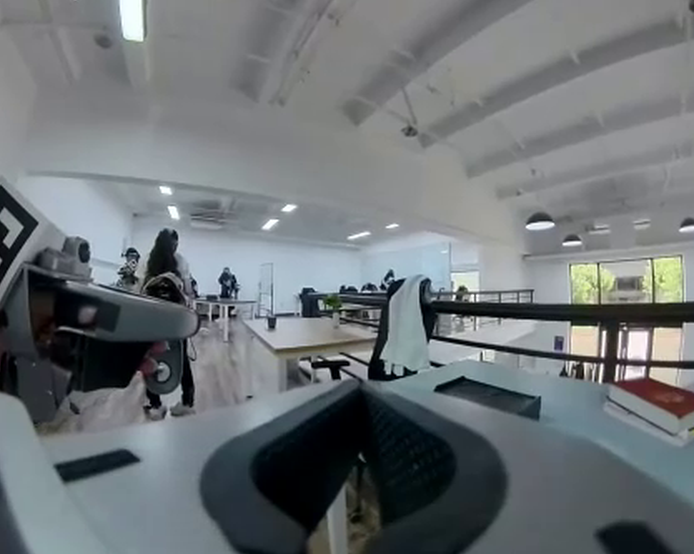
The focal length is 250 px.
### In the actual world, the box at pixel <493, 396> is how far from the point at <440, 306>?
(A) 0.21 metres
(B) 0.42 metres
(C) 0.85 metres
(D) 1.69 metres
C

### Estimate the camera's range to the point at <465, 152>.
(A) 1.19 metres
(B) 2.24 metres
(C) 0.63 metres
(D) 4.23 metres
D

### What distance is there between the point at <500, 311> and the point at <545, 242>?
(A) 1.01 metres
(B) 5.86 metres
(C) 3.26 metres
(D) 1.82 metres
B

